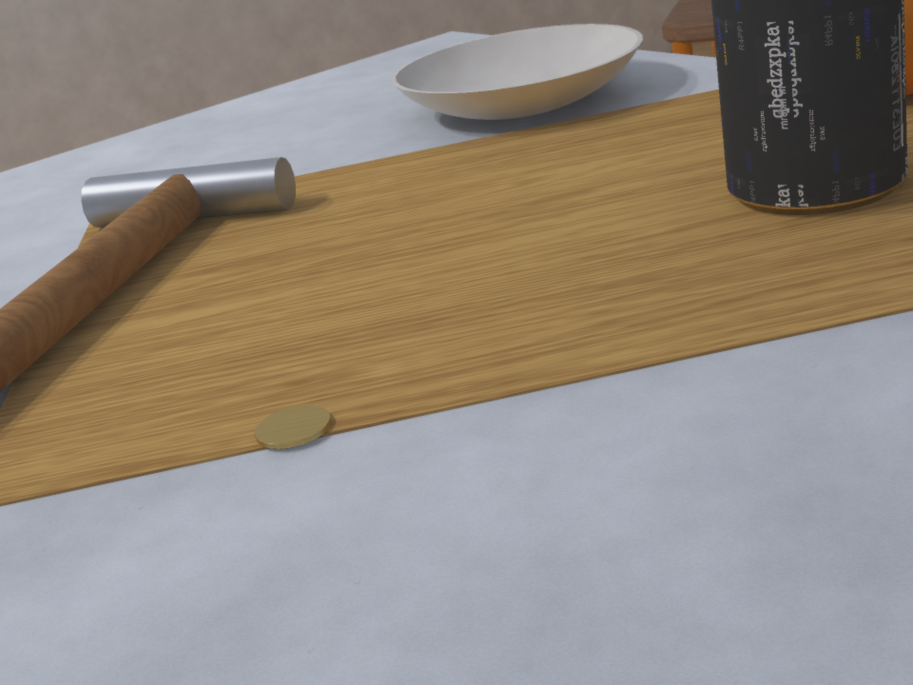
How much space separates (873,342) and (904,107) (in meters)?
0.146

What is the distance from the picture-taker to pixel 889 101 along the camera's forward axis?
0.483m

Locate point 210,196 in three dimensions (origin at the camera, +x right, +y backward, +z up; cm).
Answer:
(-12.5, -62.5, 7.4)

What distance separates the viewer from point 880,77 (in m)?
0.476

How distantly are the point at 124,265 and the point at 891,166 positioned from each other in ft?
1.089

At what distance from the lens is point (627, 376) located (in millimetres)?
404

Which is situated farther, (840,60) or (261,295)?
(261,295)

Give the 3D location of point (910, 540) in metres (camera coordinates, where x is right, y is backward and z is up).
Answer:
(0.111, -0.300, -0.048)

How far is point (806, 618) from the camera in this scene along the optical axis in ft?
0.923

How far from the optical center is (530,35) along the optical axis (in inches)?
31.39

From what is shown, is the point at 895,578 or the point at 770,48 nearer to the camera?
the point at 895,578

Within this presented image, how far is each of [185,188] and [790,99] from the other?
30.3 centimetres

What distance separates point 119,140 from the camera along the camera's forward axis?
2.780 ft

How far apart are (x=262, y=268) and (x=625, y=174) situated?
0.583ft

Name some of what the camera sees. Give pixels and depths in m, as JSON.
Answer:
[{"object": "coin", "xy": [293, 426], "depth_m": 0.406}, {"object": "hammer", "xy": [130, 243], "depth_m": 0.563}]

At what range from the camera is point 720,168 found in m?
0.571

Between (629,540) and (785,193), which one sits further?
(785,193)

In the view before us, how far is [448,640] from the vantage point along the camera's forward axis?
11.68 inches
